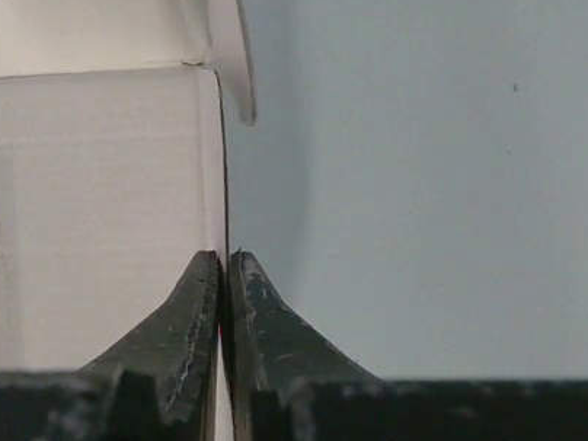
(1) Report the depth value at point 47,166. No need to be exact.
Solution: 18 cm
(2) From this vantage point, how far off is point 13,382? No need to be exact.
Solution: 3 cm
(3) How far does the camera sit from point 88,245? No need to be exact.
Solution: 19 cm
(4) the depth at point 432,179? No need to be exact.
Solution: 23 cm
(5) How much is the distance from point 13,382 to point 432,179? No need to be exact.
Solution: 20 cm
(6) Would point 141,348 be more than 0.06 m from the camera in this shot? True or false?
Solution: true
